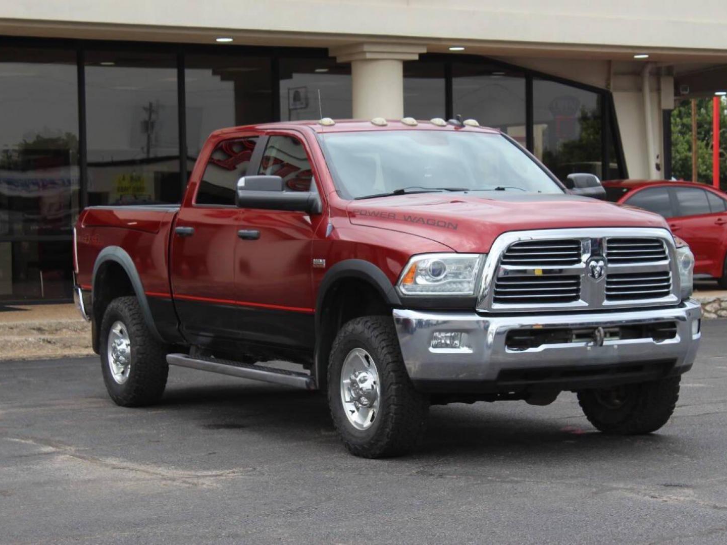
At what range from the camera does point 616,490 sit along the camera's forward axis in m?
6.62

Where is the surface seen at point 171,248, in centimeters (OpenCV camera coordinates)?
(-138, -18, 963)

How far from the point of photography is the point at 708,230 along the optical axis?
19.5m

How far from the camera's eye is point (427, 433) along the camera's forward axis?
8622mm

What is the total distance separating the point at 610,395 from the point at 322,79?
40.5ft

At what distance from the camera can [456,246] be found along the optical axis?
7238 millimetres

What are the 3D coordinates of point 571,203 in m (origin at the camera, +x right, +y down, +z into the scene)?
(1.22, -0.41, 7.88)

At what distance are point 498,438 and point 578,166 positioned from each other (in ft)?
47.8

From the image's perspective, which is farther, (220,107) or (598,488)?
(220,107)

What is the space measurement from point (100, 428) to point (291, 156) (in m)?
2.27

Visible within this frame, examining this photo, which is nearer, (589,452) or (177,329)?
(589,452)

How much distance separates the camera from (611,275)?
752cm

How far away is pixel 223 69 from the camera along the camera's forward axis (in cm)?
1924

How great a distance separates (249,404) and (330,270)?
2.79 meters

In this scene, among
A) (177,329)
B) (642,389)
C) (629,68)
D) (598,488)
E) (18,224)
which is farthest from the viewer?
(629,68)

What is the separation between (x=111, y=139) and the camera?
18.3m

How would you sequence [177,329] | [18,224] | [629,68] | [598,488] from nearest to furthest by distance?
[598,488] → [177,329] → [18,224] → [629,68]

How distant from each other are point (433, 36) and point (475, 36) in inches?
26.5

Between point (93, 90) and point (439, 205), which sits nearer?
point (439, 205)

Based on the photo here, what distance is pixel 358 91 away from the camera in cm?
1825

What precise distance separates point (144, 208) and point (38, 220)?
321 inches

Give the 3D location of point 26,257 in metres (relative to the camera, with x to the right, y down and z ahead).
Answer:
(-4.52, -0.21, 18.00)

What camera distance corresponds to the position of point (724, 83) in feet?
85.3
